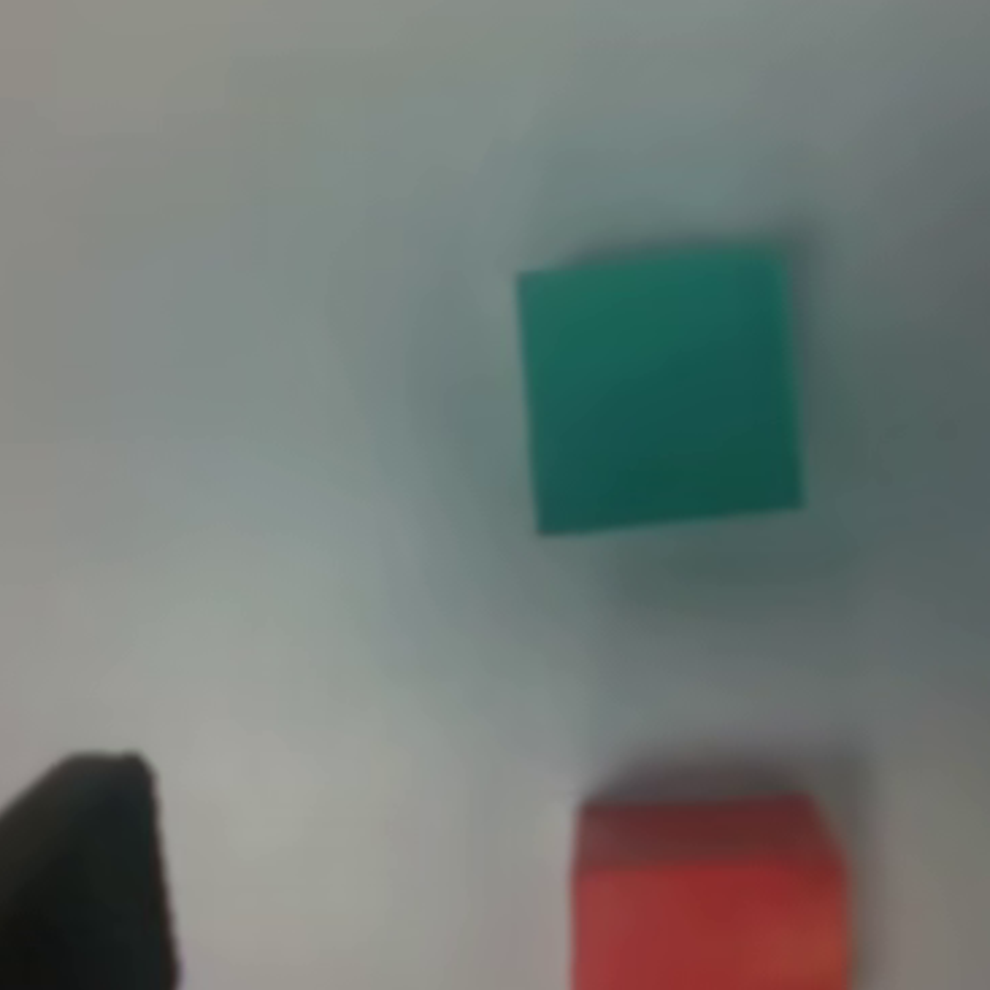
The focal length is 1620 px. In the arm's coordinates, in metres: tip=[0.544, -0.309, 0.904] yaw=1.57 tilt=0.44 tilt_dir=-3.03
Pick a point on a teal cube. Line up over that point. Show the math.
Teal cube: pixel (658, 358)
Where the gripper would land: (646, 646)
Offset right in the picture ≈ 0.002 m
Offset up in the picture ≈ 0.043 m
Picture right, in the arm's axes = (cos(yaw), sin(yaw)) = (cos(1.57), sin(1.57)) = (0.001, 1.000)
Picture up, in the arm's axes = (-sin(yaw), cos(yaw)) = (-1.000, 0.001)
Move = offset right × picture right + offset up × picture up = 0.002 × (0.001, 1.000) + 0.043 × (-1.000, 0.001) = (-0.043, 0.002) m
Target = tip + move = (0.544, -0.309) + (-0.043, 0.002) = (0.501, -0.307) m
Length of the move = √((-0.043)² + 0.002²) = 0.043 m
Lined up to begin with (within 0.02 m)? 0.043 ≥ 0.02, so no
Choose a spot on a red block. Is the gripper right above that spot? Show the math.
Red block: pixel (712, 902)
Where the gripper would land: (646, 646)
Offset right in the picture ≈ 0.009 m
Offset up in the picture ≈ -0.033 m
Picture right, in the arm's axes = (cos(yaw), sin(yaw)) = (cos(1.57), sin(1.57)) = (0.001, 1.000)
Picture up, in the arm's axes = (-sin(yaw), cos(yaw)) = (-1.000, 0.001)
Move = offset right × picture right + offset up × picture up = 0.009 × (0.001, 1.000) + (-0.033) × (-1.000, 0.001) = (0.033, 0.009) m
Target = tip + move = (0.544, -0.309) + (0.033, 0.009) = (0.577, -0.300) m
Length of the move = √(0.033² + 0.009²) = 0.034 m
Lined up (within 0.02 m)? 0.034 ≥ 0.02, so no
